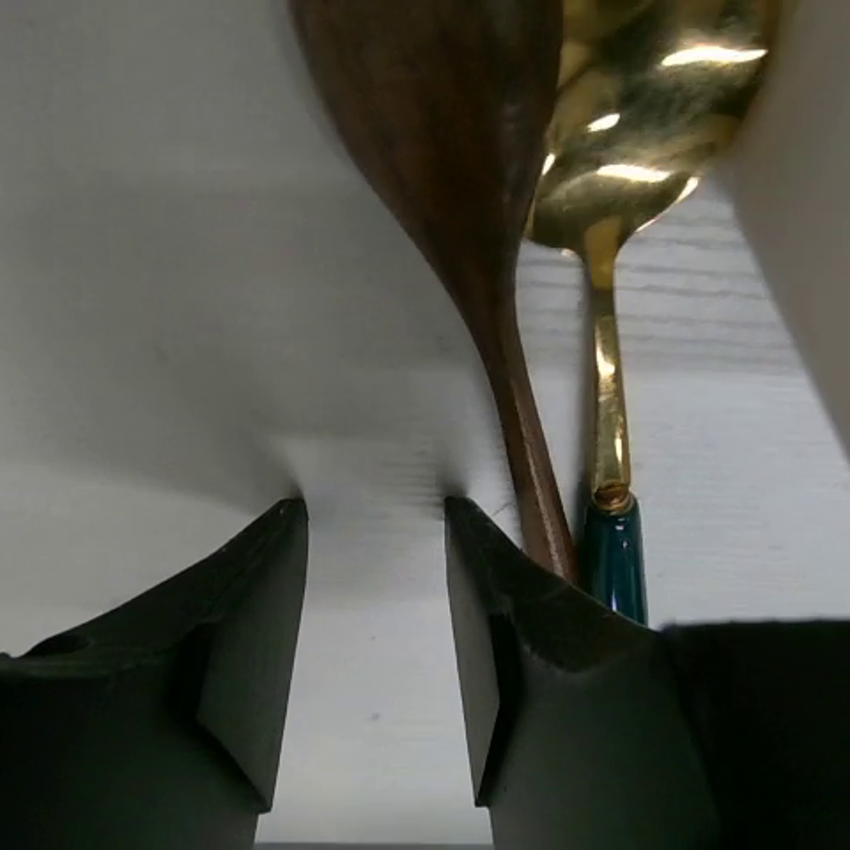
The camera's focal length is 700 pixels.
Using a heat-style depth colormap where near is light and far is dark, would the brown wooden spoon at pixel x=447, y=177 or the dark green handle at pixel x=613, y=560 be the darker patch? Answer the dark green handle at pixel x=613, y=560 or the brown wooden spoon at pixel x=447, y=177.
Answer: the dark green handle
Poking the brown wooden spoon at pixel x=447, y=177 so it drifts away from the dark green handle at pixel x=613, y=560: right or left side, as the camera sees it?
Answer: right
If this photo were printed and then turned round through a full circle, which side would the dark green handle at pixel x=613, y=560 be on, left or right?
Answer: right
